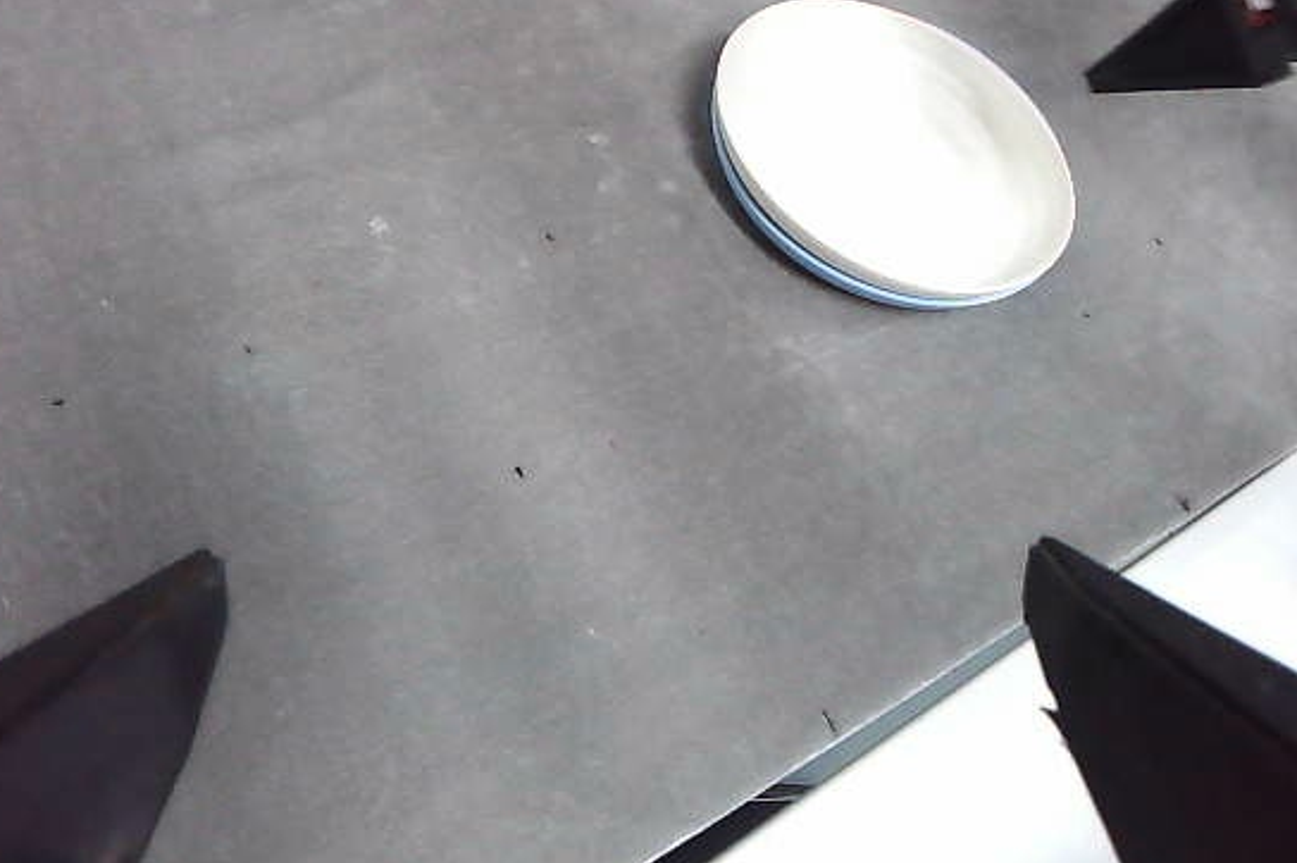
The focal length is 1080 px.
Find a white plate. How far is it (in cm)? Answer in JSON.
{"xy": [892, 146], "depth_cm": 58.8}
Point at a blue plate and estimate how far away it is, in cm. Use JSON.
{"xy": [852, 287], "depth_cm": 52.3}
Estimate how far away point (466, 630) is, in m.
0.413
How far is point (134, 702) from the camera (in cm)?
10.3
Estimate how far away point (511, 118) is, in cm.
54.6
